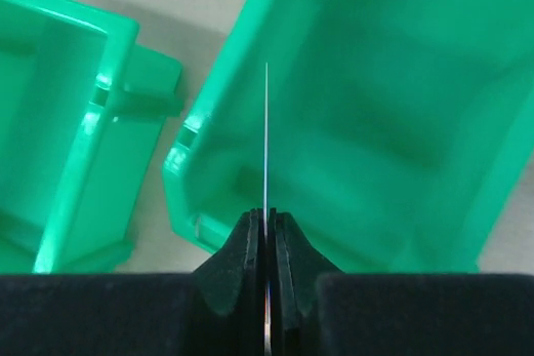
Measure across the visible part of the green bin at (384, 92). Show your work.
True size ≈ 12.1 cm
Edge pixels: (238, 19), (526, 163)
Size in the image = √((526 - 238)² + (163 - 19)²) = 322 px
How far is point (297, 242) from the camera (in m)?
0.107
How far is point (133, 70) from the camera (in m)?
0.197
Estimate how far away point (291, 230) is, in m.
0.118
